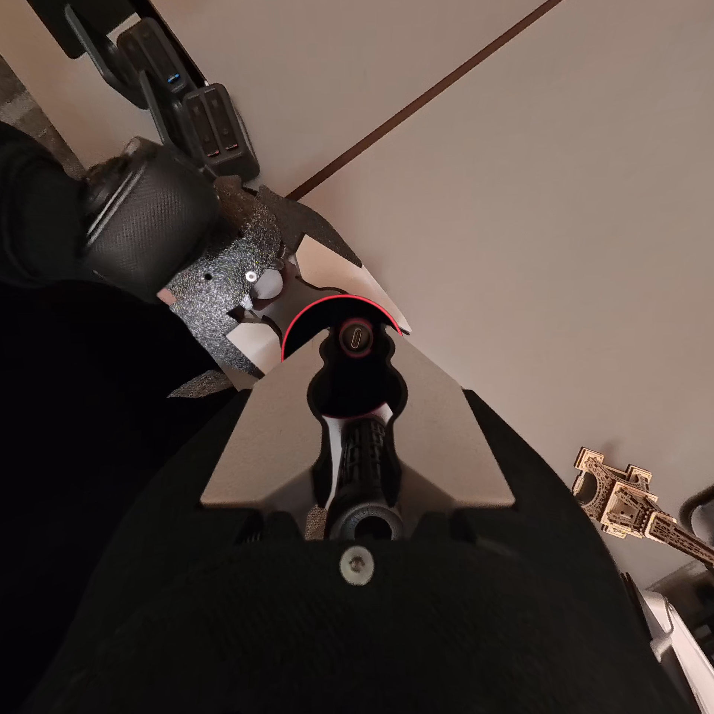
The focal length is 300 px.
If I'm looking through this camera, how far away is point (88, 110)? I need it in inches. Approx. 13.8 inches
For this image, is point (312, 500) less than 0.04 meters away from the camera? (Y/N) N
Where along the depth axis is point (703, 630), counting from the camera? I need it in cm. Approx. 31.4 centimeters
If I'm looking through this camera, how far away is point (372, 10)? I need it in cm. Approx. 34.3 centimeters
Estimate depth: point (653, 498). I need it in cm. Approx. 31.1 centimeters
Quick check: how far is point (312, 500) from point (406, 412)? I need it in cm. Approx. 3.4 centimeters
